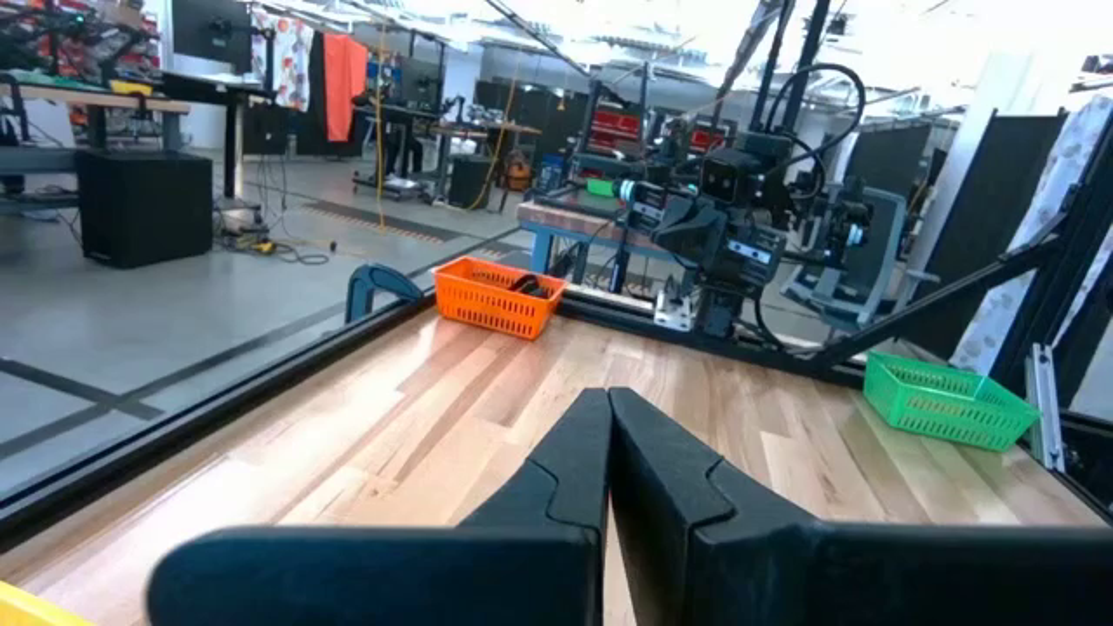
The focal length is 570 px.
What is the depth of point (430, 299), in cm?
71.1
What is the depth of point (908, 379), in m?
0.715
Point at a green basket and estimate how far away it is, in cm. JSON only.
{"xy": [948, 399], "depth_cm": 60.6}
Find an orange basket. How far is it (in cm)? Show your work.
Position in the image: (499, 298)
Edges: (433, 281), (553, 311)
Apparent size = √((553 - 433)² + (311 - 281)²) = 124 px
Physical size ≈ 14.8 cm
Depth = focal length · physical size / apparent size = 570 · 14.8 / 124 = 68.0 cm
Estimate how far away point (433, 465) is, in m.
0.411
